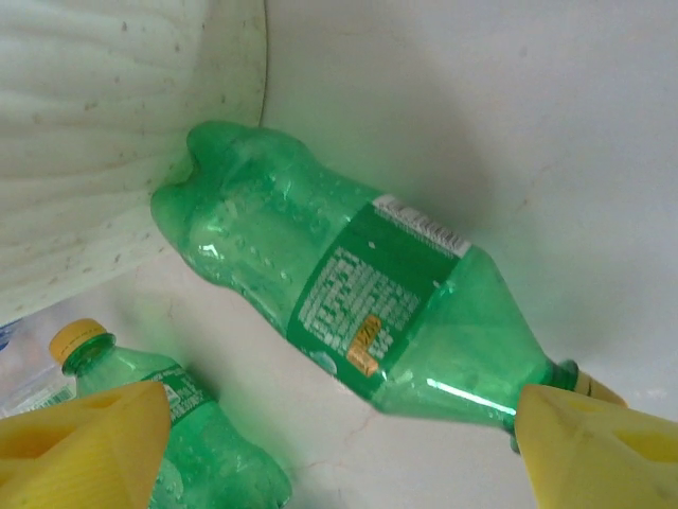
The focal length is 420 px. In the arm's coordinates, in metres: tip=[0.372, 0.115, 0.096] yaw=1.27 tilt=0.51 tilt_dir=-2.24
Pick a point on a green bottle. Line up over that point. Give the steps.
Green bottle: at (360, 297)
Where the gripper would land: (375, 364)
Offset right in the image: about -0.007 m
Offset up in the image: about 0.016 m
Image right, in the arm's axes = (cos(yaw), sin(yaw)) = (cos(1.27), sin(1.27)) = (0.296, 0.955)
Image up, in the arm's axes = (-sin(yaw), cos(yaw)) = (-0.955, 0.296)
Move = offset right * image right + offset up * image up = -0.007 * (0.296, 0.955) + 0.016 * (-0.955, 0.296) = (-0.017, -0.002) m
New position = tip + move = (0.372, 0.115) + (-0.017, -0.002) = (0.355, 0.113) m
Distance to move = sqrt((-0.017)^2 + (-0.002)^2) = 0.017 m
Already lined up (within 0.02 m)? 0.017 < 0.02, so yes
